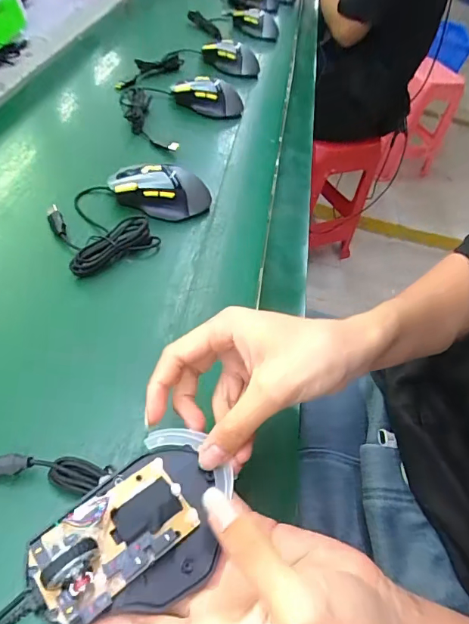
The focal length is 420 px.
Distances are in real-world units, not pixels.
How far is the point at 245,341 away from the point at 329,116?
1.041 m

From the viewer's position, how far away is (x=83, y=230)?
457mm

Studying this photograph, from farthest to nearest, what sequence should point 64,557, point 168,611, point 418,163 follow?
point 418,163, point 168,611, point 64,557

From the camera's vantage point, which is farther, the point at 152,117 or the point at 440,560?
the point at 152,117

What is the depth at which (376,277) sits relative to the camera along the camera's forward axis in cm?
152.4

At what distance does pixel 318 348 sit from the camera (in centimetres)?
25.1

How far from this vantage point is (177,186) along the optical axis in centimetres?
47.9

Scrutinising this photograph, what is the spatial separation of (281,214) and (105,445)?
362 millimetres

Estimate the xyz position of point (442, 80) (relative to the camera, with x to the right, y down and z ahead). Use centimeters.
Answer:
(97.2, -108.5, 196.4)

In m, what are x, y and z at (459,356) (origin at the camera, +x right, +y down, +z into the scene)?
(0.184, 0.036, 0.344)

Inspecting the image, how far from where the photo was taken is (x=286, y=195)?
56.1 centimetres

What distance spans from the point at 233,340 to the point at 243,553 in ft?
0.379

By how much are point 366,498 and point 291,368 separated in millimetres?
198

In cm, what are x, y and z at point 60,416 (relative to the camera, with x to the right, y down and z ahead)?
(-20.9, 12.6, 50.4)

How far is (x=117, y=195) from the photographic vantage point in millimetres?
480

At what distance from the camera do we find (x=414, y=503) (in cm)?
36.8

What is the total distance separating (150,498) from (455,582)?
269 mm

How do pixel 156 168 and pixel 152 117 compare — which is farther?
pixel 152 117

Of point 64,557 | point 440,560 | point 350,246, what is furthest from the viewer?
point 350,246

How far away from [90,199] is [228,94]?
12.87 inches

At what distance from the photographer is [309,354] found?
249 millimetres

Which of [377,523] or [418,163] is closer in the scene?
[377,523]

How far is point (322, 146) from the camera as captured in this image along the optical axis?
1.225 m
